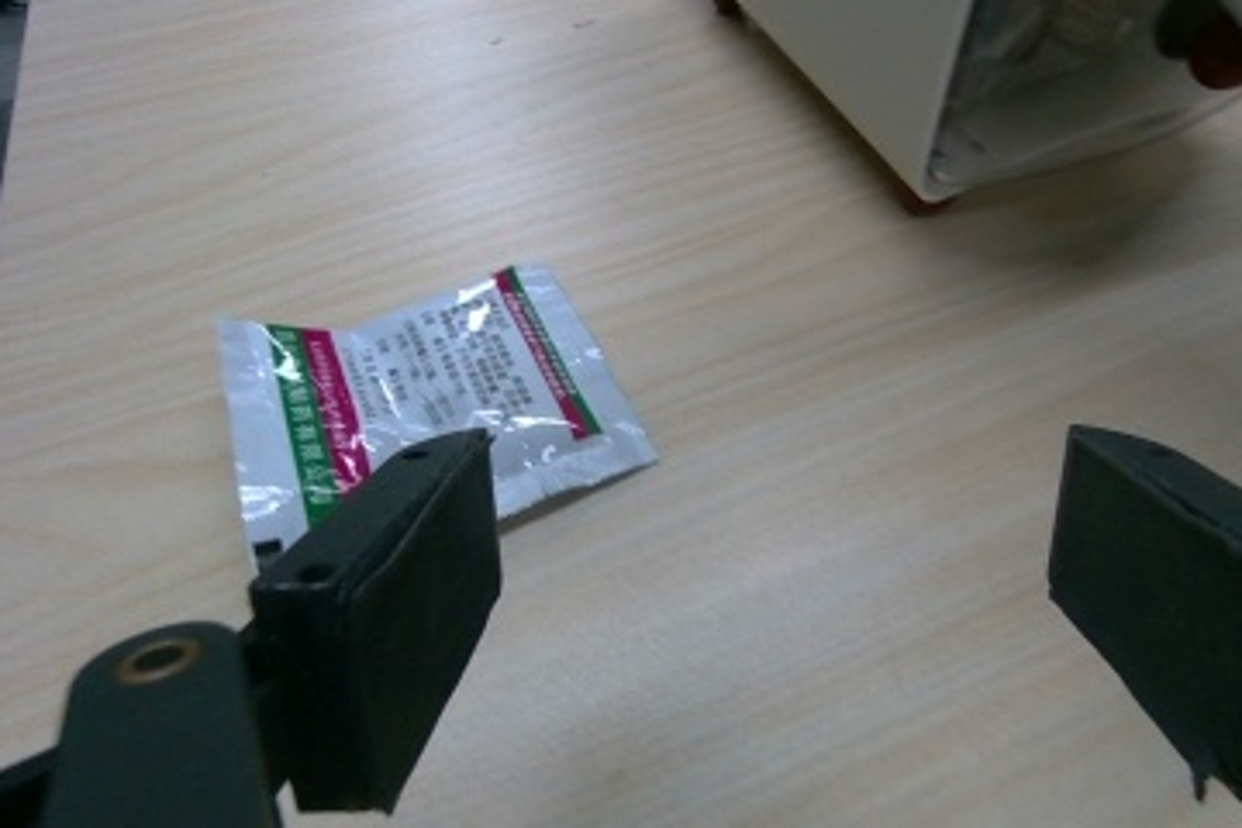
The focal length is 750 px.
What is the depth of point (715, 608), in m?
0.155
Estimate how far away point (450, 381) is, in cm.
17.3
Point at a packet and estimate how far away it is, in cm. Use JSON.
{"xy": [481, 360], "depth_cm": 17.7}
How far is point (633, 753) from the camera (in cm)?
14.0
